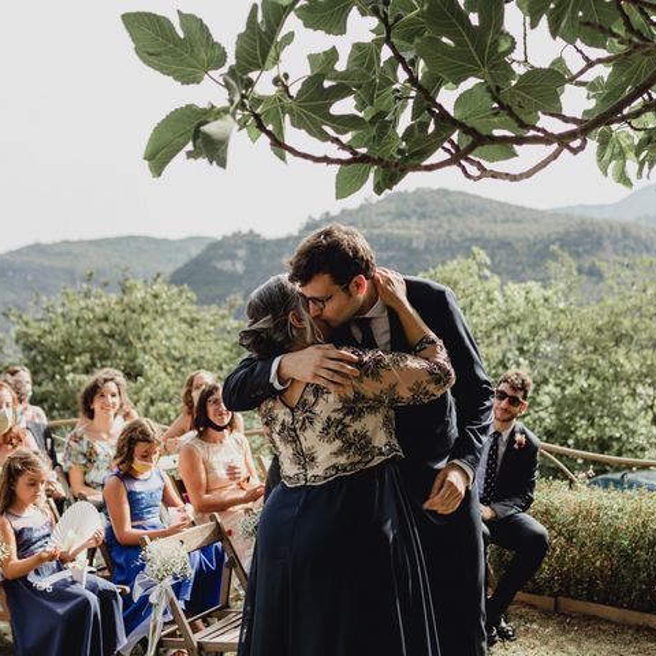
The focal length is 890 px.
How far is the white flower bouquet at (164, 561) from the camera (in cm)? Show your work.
Endpoints: (143, 560), (190, 560)
Actual size: about 22.5 cm
Size in the image = 190 - 143 = 47 px
Distance from the camera = focal length * actual size / size in the image = 890 * 22.5 / 47 = 426.1 cm
